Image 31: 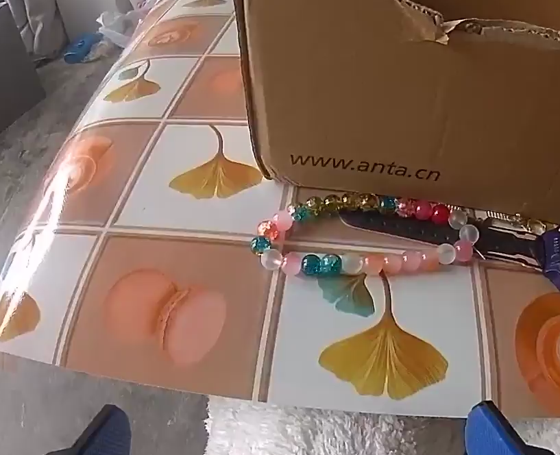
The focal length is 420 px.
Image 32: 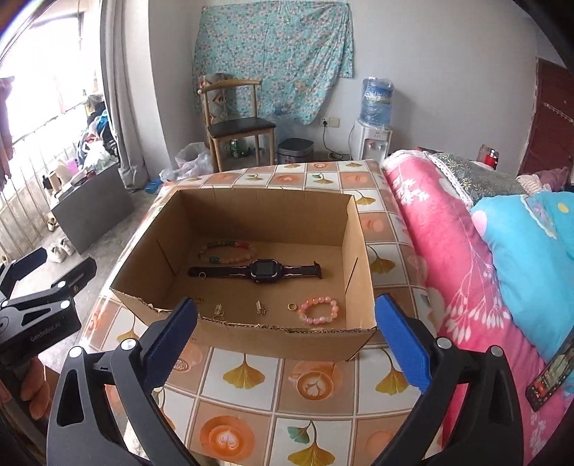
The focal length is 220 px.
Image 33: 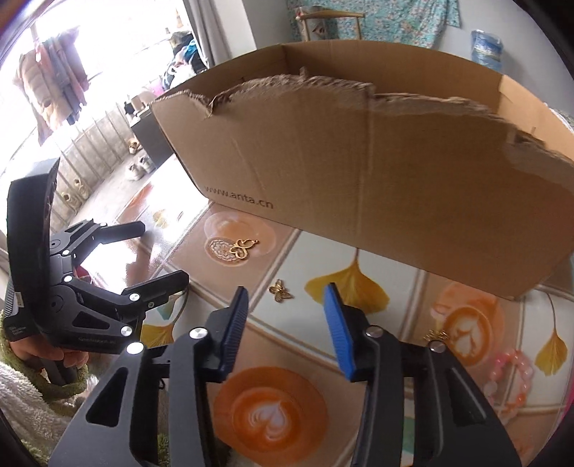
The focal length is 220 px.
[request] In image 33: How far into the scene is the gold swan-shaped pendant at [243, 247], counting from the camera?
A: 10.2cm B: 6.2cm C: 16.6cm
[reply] C
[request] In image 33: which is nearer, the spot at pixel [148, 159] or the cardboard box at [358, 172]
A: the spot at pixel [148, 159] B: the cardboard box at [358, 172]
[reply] B
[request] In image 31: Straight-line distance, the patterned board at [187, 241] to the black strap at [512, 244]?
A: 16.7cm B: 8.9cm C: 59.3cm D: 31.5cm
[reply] A
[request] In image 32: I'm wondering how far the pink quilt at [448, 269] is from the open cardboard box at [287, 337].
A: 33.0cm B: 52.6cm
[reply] A
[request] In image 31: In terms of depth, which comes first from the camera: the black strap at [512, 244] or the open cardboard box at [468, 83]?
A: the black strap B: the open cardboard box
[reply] B
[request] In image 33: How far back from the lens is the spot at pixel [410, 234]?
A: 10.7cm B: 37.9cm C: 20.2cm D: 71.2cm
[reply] A
